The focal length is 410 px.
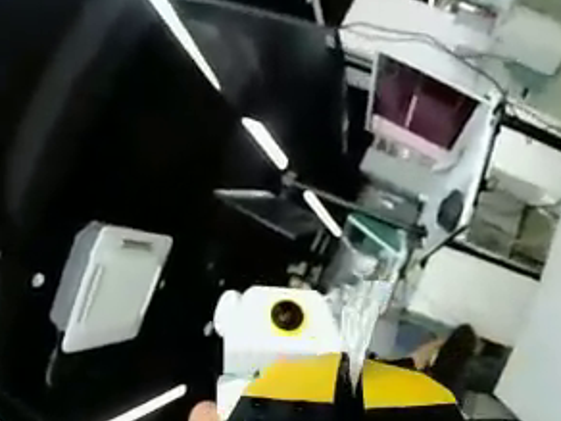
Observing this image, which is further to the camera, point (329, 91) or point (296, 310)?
point (329, 91)

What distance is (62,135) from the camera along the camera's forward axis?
2.072 m

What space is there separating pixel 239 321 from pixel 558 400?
0.995 feet

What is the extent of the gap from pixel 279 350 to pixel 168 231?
3268 millimetres

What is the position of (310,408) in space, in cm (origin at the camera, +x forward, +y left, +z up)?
(8.1, -0.5, -4.3)

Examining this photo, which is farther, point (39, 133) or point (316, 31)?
point (39, 133)

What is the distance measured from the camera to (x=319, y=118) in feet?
3.107

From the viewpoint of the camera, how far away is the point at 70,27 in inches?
69.92

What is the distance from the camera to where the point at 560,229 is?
0.450 metres

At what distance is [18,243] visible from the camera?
2.071 metres

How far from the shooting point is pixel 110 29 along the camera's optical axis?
199.4cm

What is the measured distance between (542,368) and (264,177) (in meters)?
4.091

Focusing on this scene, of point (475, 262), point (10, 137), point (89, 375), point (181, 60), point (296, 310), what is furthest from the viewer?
point (89, 375)

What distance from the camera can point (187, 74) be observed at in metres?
2.727

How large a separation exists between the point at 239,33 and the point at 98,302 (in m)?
2.302

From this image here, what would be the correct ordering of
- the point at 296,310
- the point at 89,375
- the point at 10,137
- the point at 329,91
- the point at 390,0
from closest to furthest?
the point at 296,310, the point at 329,91, the point at 10,137, the point at 89,375, the point at 390,0

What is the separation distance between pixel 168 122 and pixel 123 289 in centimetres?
121.3

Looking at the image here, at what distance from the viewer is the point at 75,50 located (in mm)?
1880

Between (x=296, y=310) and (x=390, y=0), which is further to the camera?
(x=390, y=0)

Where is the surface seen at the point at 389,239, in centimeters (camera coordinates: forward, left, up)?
(147.1, -40.0, -11.1)

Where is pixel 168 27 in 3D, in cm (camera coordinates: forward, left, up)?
(233.5, 75.0, 113.0)

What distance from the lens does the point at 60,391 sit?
2781 millimetres

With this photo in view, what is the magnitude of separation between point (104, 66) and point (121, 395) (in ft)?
10.177
